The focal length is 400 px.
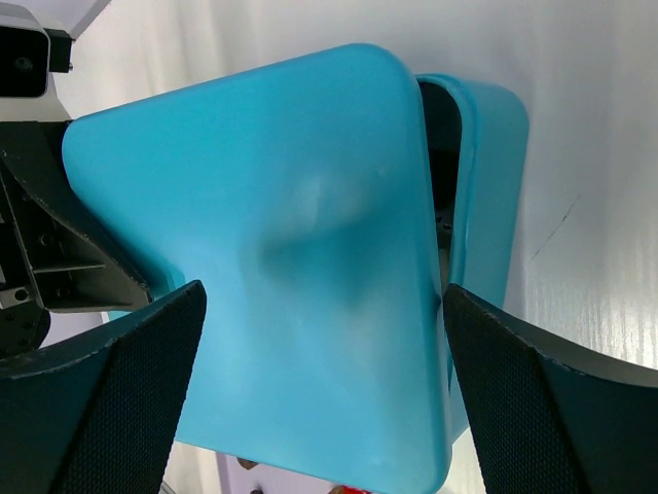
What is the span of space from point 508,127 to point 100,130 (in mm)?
183

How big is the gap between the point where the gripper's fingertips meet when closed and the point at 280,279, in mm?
23

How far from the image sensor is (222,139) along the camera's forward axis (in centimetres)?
15.9

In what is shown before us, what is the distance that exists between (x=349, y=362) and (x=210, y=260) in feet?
0.243

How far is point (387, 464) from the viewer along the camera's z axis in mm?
162

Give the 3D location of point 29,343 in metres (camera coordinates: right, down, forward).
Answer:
(-0.215, 0.069, 0.284)

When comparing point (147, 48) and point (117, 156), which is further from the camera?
point (147, 48)

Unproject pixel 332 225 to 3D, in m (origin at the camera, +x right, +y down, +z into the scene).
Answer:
(0.001, -0.007, 0.145)

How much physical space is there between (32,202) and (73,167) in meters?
0.030

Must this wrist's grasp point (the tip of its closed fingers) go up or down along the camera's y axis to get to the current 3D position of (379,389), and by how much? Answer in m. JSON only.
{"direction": "down", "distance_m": 0.037}

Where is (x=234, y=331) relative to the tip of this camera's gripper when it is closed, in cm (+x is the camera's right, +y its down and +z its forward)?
(-4.0, 2.0, 3.1)

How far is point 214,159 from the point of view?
0.536 ft

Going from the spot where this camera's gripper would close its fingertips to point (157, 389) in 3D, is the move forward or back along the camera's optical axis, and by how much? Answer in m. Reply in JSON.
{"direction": "back", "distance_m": 0.039}

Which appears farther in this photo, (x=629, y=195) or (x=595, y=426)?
(x=629, y=195)

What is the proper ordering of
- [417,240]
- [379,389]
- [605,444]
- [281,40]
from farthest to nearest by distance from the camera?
[281,40], [379,389], [417,240], [605,444]

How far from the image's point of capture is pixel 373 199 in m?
0.135

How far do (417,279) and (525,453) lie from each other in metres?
0.060

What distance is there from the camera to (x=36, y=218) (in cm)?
20.9

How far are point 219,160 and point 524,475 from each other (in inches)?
5.66

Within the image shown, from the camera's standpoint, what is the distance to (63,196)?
202mm

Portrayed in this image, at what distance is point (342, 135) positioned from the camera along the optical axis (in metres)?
0.135

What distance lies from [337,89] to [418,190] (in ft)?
0.141

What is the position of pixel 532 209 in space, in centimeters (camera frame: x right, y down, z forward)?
(9.4, -1.7, 18.6)

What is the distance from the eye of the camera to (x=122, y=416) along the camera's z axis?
0.303 ft

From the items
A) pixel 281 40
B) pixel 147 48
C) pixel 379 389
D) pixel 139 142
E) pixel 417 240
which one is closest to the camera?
pixel 417 240

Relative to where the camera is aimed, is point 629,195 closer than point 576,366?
No

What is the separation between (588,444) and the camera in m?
0.068
